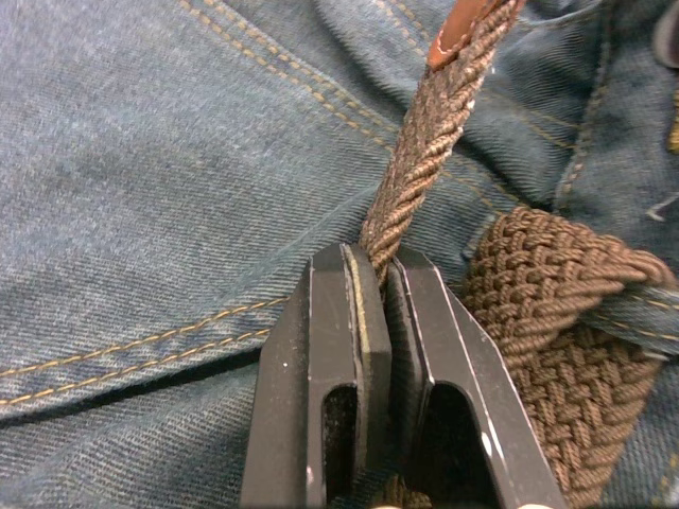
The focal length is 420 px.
What's the depth to point column 485, row 161? Tell me briefly. -> The camera is 118 millimetres from point column 485, row 161.
Tell me: point column 58, row 354 or point column 414, row 24, which is nearer the camera? Tell me briefly. -> Point column 58, row 354 is closer to the camera.
What depth does the camera see point column 48, row 181 at? Tell me briefly. -> Approximately 105 millimetres.
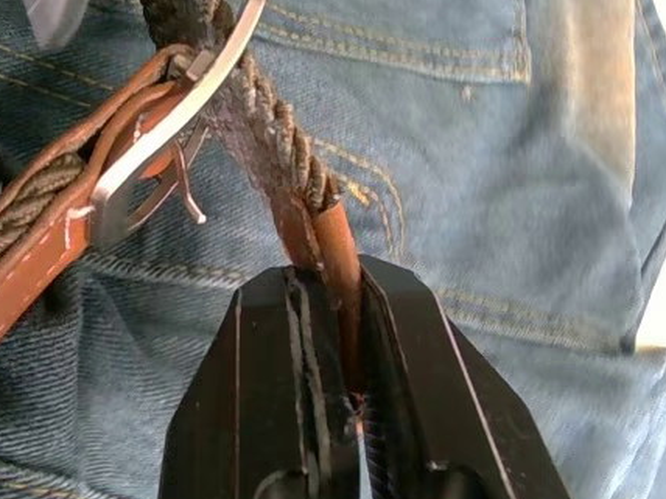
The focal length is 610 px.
What's the depth to point column 509, row 38? Tell me briefly. -> The camera is 245 millimetres from point column 509, row 38.
Tell me: point column 271, row 109 or point column 357, row 146, which is nearer the camera? Tell me briefly. -> Point column 271, row 109 is closer to the camera.
What depth does the camera see point column 658, row 120 at? Tell me briefly. -> Approximately 353 millimetres.
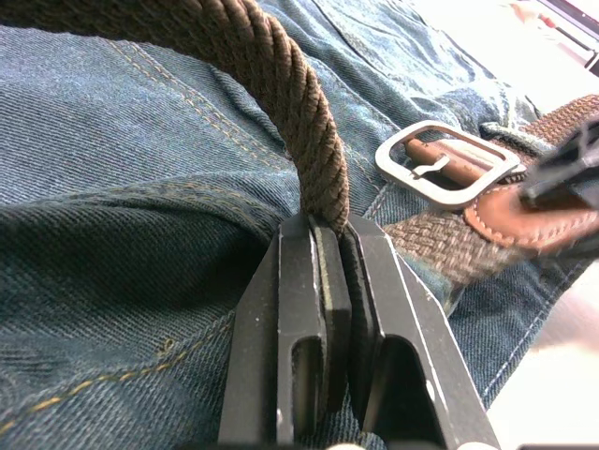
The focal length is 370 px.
What's the depth to point column 139, row 153? Tell me briefly. -> The camera is 113 millimetres from point column 139, row 153.
Tell me: point column 536, row 183 or point column 387, row 180, which is nearer the camera? Tell me briefly. -> Point column 536, row 183 is closer to the camera.
What depth does the camera see point column 394, row 192 at? Tell me briefly. -> Approximately 146 millimetres.
